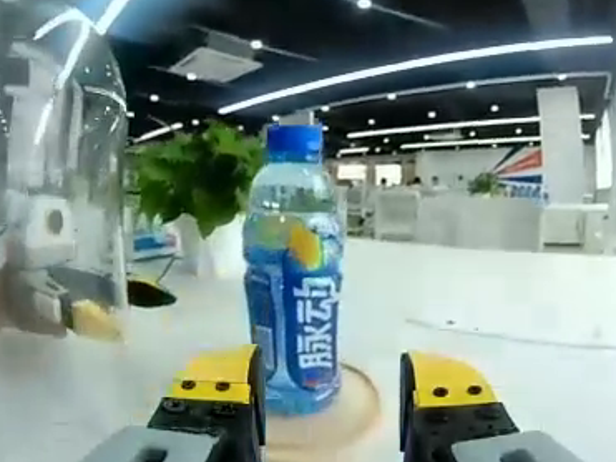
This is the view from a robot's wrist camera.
Prompt: Pixel <420, 113> is how far from pixel <161, 452> in feet? Round it.
Response: ~17 ft

Prompt: Please report the distance between the lens and pixel <420, 113>. In feet, please. Round it.
Response: ~16 ft

Prompt: Of pixel <161, 452> and pixel <332, 88>, which lies nearer to the camera?
Response: Pixel <161, 452>

Prompt: Tell which is farther away: pixel <480, 42> or pixel <528, 93>.
Response: Pixel <528, 93>

